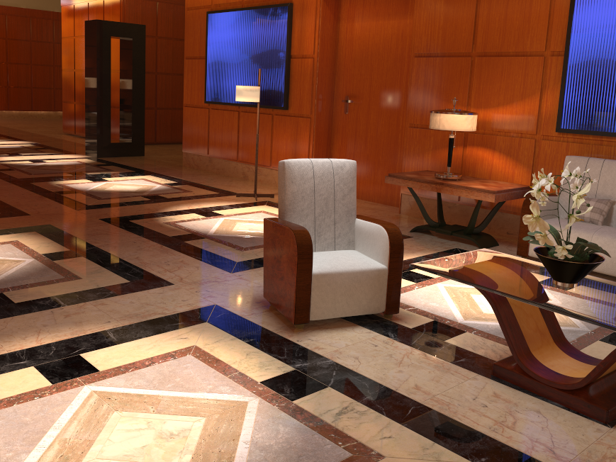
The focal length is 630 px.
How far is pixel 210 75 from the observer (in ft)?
32.4

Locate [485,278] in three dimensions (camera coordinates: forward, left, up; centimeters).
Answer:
(331, -92, -25)

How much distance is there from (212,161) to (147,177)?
4.14 feet

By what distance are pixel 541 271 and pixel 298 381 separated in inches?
57.8

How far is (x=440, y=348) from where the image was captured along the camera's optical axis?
3652 millimetres

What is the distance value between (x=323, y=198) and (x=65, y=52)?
13.6 m

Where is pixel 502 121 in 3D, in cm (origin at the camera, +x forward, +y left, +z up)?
(643, -199, 112)

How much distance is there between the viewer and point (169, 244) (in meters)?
5.60

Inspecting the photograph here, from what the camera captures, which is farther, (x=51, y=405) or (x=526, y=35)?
(x=526, y=35)

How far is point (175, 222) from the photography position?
21.3ft

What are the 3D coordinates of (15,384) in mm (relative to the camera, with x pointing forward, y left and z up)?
(2933, 1361, -714)

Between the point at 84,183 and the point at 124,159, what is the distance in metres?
3.05

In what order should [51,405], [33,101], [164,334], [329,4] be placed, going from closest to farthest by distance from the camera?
[51,405] < [164,334] < [329,4] < [33,101]

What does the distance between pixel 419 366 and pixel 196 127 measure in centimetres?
784

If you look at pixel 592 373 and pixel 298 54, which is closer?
pixel 592 373

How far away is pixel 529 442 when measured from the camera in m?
2.73

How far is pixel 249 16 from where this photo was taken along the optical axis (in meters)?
9.04

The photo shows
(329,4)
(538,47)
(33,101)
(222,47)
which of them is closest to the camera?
(538,47)

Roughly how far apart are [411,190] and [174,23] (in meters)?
9.73

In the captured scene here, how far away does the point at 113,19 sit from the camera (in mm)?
13460

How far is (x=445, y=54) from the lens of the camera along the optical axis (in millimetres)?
6838

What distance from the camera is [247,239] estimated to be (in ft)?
19.4

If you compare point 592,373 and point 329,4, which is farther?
point 329,4
